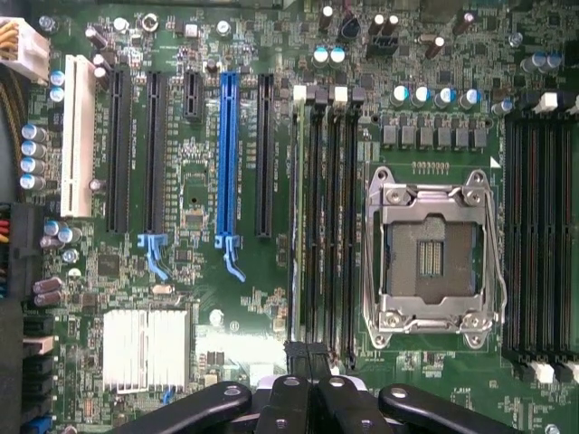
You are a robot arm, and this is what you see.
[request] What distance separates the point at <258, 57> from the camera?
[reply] 20.6 centimetres
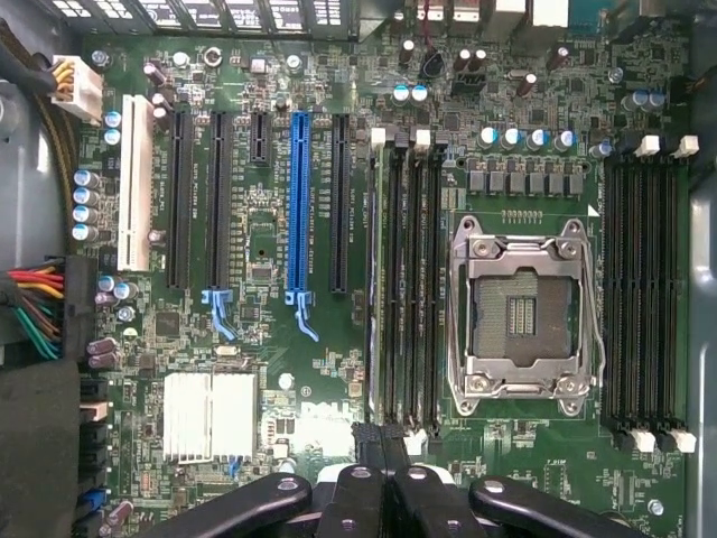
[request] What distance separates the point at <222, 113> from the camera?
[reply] 22.0 centimetres
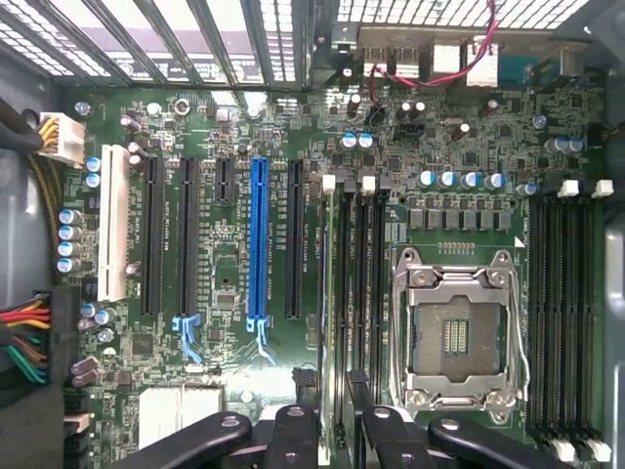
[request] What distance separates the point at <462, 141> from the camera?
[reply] 23.1 centimetres
